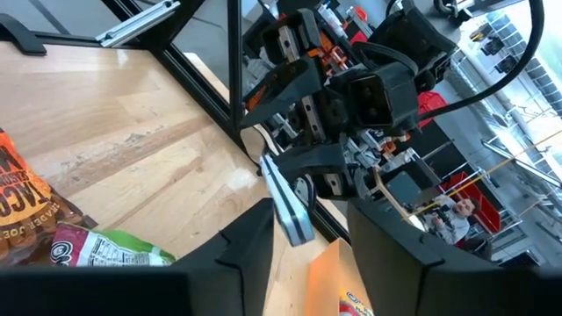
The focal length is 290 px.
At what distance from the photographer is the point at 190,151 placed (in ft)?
1.418

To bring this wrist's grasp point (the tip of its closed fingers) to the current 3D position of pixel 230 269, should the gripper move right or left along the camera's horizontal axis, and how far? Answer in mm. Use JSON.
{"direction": "left", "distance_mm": 21}

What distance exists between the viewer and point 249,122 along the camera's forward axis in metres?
0.215

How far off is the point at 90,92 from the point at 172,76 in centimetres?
20.9

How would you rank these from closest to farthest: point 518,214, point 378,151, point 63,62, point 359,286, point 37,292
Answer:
1. point 37,292
2. point 63,62
3. point 359,286
4. point 378,151
5. point 518,214

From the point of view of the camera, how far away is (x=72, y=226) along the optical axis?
0.681ft

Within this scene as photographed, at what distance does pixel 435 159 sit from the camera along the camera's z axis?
14.597 feet

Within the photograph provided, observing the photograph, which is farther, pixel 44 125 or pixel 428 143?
pixel 428 143

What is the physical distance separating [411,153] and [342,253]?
1.971 meters

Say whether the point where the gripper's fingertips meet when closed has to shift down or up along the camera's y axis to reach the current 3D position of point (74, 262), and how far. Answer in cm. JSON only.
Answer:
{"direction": "down", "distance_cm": 5.0}

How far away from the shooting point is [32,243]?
0.201 meters

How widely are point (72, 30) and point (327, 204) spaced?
59.0 cm

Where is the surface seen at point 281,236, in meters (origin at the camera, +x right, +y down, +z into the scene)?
(-0.002, 0.129, 0.473)

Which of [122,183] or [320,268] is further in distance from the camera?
[320,268]

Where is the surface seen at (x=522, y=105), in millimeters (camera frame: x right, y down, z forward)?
(3235, -724, 3799)

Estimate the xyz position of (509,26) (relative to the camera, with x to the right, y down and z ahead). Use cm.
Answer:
(279.3, -163.2, 345.9)

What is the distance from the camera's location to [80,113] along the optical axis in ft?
1.042

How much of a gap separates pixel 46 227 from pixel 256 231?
22.2 centimetres

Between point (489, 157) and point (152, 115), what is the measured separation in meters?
5.049

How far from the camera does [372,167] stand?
7.386ft

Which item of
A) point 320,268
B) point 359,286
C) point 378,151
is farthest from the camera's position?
point 378,151

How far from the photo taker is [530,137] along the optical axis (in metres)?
3.830

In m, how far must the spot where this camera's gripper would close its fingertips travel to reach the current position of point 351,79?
0.178

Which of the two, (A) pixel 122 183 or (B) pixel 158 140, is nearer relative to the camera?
(A) pixel 122 183

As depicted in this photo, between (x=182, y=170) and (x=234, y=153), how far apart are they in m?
0.153

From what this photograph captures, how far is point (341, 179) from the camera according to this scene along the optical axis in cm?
27.7

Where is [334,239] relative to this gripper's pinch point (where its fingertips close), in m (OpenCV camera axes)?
(0.097, 0.150, 0.488)
